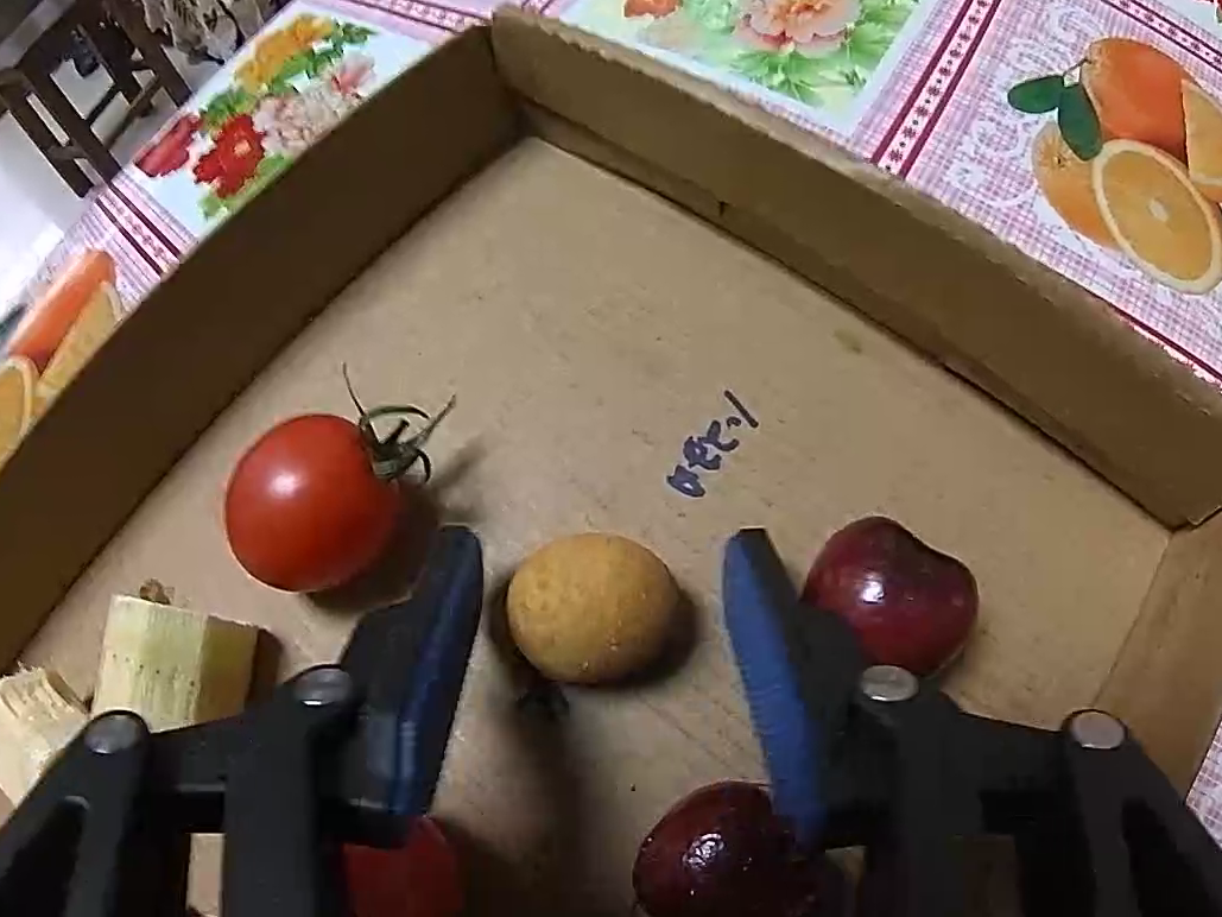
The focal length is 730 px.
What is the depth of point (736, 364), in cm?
14.9
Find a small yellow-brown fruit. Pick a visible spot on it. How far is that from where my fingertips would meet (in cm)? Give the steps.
Where the fingertips would meet: at (603, 560), depth ≈ 12.9 cm
Small yellow-brown fruit: at (588, 606), depth ≈ 10.9 cm
Ahead = object depth − fingertip depth = 10.9 − 12.9 = -2.0 cm
Right of the fingertips ≈ -0.3 cm
Down from the fingertips ≈ 0.2 cm
Distance = √(ahead² + right² + down²) = √((-2.0)² + (-0.3)² + 0.2²) = 2.0 cm
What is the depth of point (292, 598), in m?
0.136
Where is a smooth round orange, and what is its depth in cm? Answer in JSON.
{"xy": [1162, 225], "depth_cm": 14.7}
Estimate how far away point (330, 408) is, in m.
0.158
